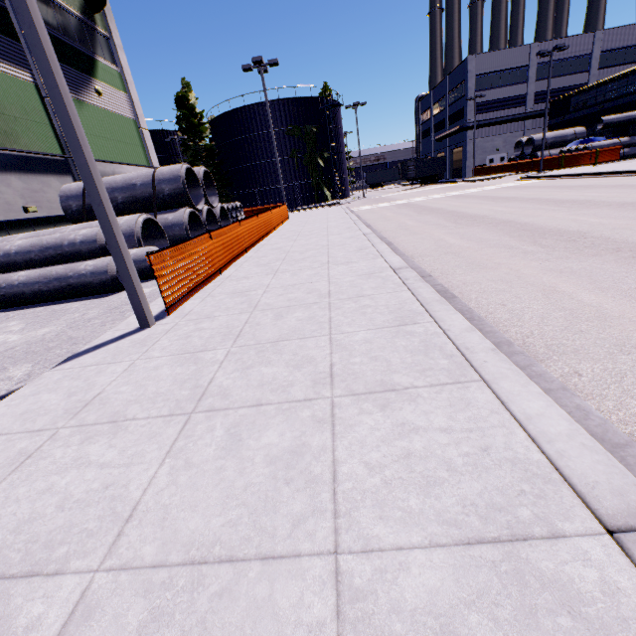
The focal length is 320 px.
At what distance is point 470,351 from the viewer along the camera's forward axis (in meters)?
3.00

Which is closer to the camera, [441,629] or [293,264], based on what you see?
[441,629]

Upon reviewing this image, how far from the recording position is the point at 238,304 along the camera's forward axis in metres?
5.61

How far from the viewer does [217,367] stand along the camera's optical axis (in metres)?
3.54

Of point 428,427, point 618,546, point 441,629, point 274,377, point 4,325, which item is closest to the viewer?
point 441,629

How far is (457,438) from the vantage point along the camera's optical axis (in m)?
2.09

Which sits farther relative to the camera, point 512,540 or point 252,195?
point 252,195

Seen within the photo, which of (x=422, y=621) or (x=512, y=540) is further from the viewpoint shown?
(x=512, y=540)

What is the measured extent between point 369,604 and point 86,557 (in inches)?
59.9

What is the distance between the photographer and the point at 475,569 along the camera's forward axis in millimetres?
1399

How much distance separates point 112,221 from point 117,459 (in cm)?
363

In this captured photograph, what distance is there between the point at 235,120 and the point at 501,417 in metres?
45.5

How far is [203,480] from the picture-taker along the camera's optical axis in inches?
82.4

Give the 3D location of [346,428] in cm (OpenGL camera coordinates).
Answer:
(21, -81, -233)

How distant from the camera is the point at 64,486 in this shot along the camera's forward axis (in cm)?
224

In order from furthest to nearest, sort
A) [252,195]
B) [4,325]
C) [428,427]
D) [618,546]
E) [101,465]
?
[252,195], [4,325], [101,465], [428,427], [618,546]

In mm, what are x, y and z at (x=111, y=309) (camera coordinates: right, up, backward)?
(-4711, 193, -7266)

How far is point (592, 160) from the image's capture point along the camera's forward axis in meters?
28.8

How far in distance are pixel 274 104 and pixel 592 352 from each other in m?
43.2

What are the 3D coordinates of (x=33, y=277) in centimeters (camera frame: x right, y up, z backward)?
(-786, 111, -878)

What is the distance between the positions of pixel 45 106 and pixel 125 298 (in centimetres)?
1367

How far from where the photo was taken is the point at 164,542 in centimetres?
174

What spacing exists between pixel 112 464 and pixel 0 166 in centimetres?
1612
